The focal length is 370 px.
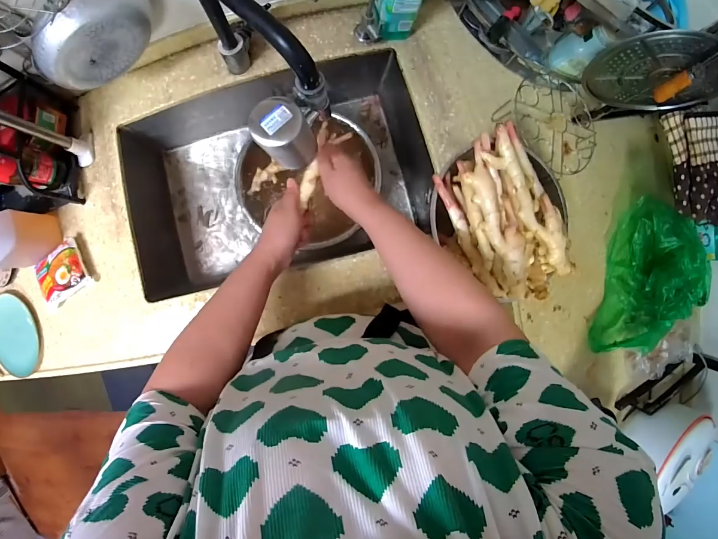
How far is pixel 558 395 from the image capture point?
0.261m

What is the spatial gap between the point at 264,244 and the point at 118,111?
1.433 feet

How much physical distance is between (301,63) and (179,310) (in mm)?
469

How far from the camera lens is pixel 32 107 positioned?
0.406 metres

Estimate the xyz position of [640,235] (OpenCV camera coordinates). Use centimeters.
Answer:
(63.1, -6.0, 64.0)

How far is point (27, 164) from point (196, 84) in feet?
1.122

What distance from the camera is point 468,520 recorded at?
172 mm

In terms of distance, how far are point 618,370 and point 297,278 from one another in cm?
73.6

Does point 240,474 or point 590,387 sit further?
point 590,387

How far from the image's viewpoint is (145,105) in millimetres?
561

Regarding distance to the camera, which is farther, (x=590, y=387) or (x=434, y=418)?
(x=590, y=387)

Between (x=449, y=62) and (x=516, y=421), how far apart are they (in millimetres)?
618

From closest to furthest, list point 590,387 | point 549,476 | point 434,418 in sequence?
point 549,476 < point 434,418 < point 590,387

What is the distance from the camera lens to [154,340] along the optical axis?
58.4cm

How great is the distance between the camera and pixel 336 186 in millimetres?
504

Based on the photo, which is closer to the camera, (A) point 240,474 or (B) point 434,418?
(A) point 240,474

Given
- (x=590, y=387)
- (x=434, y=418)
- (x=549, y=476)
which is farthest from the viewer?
(x=590, y=387)

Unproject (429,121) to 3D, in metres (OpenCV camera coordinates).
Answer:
(0.131, -0.256, 0.608)

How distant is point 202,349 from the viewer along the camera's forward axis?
14.47 inches

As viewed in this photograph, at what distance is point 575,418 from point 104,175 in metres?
0.776

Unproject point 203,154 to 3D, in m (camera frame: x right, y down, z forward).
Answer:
(-0.445, -0.332, 0.971)

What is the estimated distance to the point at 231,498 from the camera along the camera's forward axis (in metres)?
0.190

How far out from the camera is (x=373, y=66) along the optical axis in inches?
27.24
